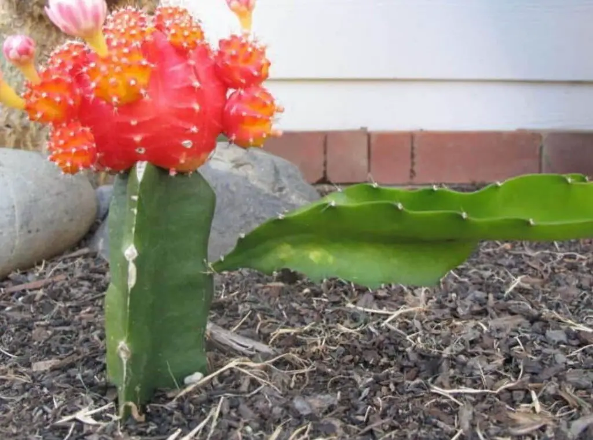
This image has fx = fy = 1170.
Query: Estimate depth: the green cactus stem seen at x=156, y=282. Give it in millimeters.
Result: around 454 millimetres
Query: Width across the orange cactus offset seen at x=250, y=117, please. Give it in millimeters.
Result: around 23 millimetres
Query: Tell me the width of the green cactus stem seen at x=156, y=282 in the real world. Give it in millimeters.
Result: around 39 millimetres
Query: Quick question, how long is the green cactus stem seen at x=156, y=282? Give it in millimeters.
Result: around 93 millimetres
